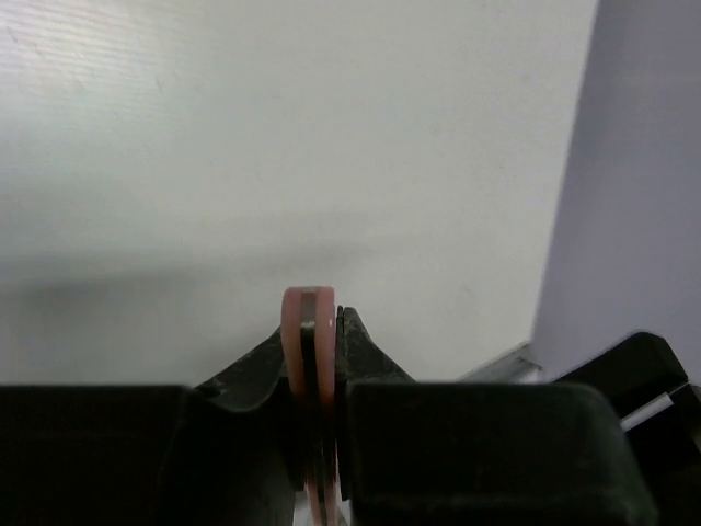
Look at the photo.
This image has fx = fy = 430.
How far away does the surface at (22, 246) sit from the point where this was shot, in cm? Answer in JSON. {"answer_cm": 23.7}
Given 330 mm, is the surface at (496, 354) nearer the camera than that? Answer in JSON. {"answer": false}
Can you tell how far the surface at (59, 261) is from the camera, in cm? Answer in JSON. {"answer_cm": 25.1}
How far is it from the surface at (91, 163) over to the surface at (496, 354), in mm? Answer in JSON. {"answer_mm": 615}
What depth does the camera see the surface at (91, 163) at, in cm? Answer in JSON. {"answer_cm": 24.9}
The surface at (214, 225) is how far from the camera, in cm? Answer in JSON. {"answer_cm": 30.9}
